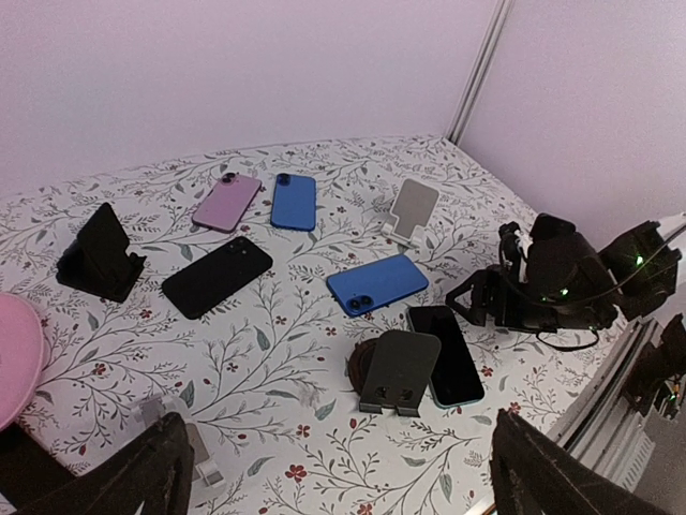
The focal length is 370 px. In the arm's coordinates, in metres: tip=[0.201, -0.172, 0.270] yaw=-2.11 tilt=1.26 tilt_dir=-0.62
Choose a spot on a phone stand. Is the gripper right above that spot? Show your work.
Phone stand: pixel (97, 267)
Going straight down, the gripper lands at: (270, 513)
Offset right in the picture ≈ -0.231 m
Offset up in the picture ≈ 0.210 m
Picture right, in the arm's axes = (cos(yaw), sin(yaw)) = (cos(-2.11), sin(-2.11)) = (-0.513, -0.858)
Picture up, in the arm's axes = (-sin(yaw), cos(yaw)) = (0.858, -0.513)
Move = offset right × picture right + offset up × picture up = -0.231 × (-0.513, -0.858) + 0.210 × (0.858, -0.513) = (0.299, 0.090) m
Target = tip + move = (0.201, -0.172) + (0.299, 0.090) = (0.500, -0.082) m
Distance to move = √(0.299² + 0.090²) = 0.312 m
Lined up (within 0.02 m)? 0.312 ≥ 0.02, so no
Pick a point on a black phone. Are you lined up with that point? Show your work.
Black phone: pixel (456, 381)
Going straight down, the gripper lands at: (270, 513)
Offset right in the picture ≈ 0.209 m
Offset up in the picture ≈ 0.159 m
Picture right, in the arm's axes = (cos(yaw), sin(yaw)) = (cos(-2.11), sin(-2.11)) = (-0.513, -0.858)
Picture up, in the arm's axes = (-sin(yaw), cos(yaw)) = (0.858, -0.513)
Move = offset right × picture right + offset up × picture up = 0.209 × (-0.513, -0.858) + 0.159 × (0.858, -0.513) = (0.029, -0.261) m
Target = tip + move = (0.201, -0.172) + (0.029, -0.261) = (0.230, -0.433) m
Distance to move = √(0.029² + (-0.261)²) = 0.263 m
Lined up (within 0.02 m)? 0.263 ≥ 0.02, so no
